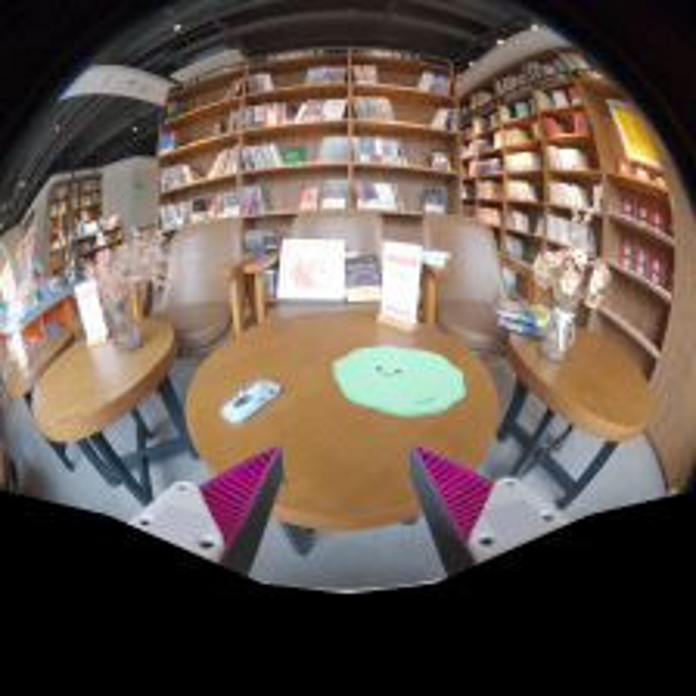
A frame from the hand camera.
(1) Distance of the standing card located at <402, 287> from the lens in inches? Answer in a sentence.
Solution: Its depth is about 26.5 in.
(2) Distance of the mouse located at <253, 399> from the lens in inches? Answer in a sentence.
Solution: Its depth is about 16.7 in.
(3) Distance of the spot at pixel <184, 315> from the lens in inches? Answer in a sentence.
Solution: Its depth is about 41.9 in.
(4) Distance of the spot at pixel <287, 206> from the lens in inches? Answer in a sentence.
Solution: Its depth is about 83.6 in.
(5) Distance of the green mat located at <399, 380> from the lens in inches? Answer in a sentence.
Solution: Its depth is about 19.6 in.
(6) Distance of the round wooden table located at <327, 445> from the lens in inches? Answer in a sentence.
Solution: Its depth is about 14.3 in.
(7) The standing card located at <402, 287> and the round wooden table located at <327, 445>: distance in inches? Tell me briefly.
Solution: ~17.9 in
